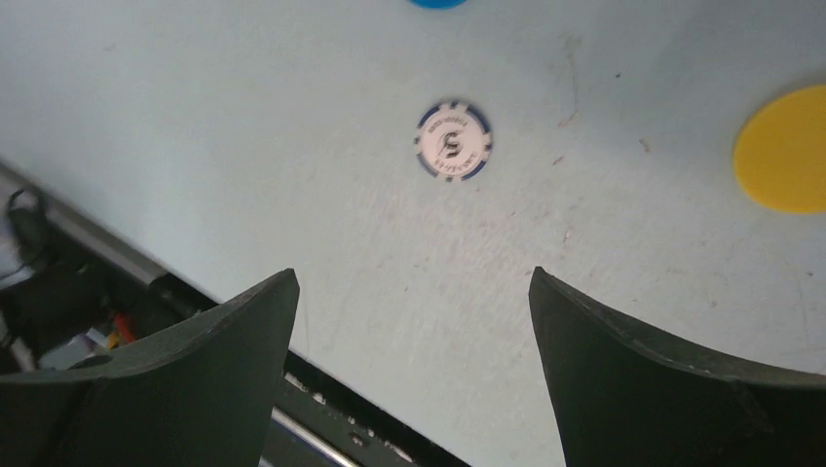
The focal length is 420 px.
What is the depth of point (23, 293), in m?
0.320
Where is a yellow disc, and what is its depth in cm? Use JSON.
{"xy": [784, 148], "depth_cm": 16.4}
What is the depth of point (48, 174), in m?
0.359
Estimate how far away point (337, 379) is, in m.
0.317
